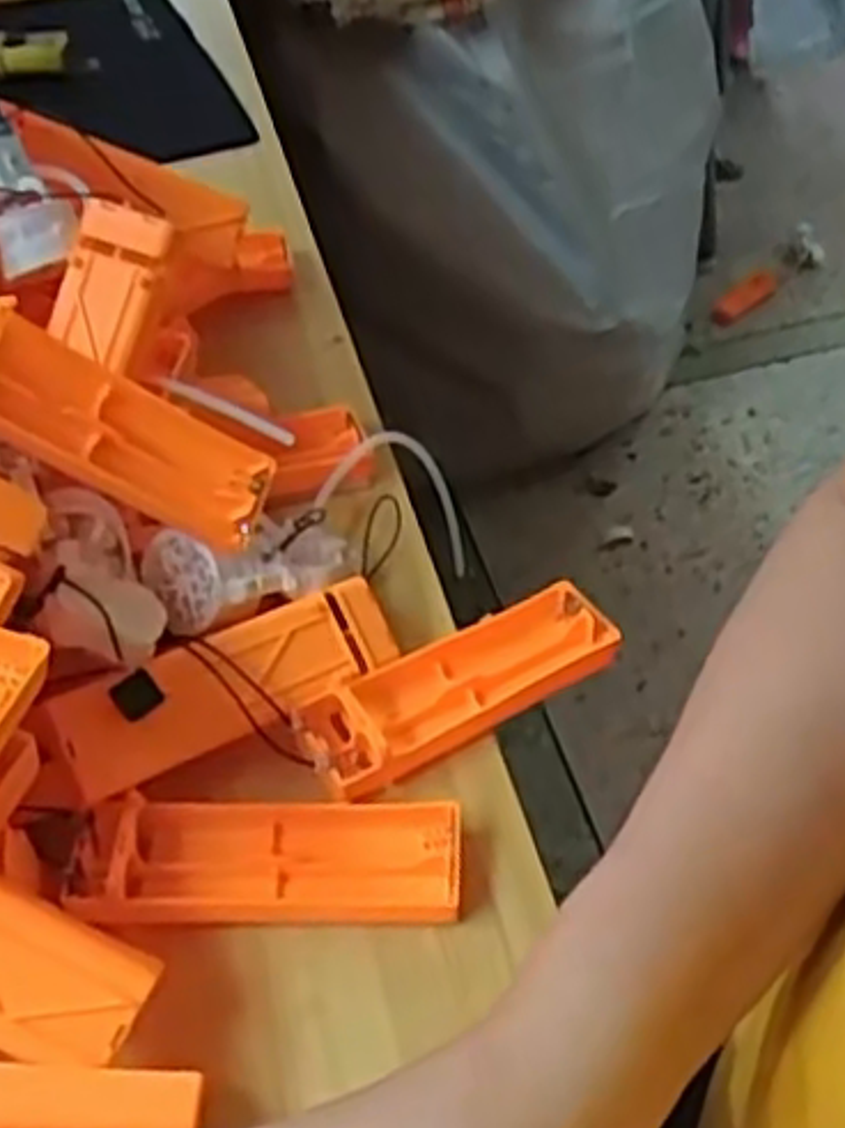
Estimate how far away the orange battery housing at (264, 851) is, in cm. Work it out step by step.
Edges: (74, 859), (462, 859)
Physical span: about 11.2 cm
Span in pixels = 462 - 74 = 388 px
Focal length: about 1310 px
Distance = focal length * physical span / span in pixels = 1310 * 11.2 / 388 = 37.8 cm
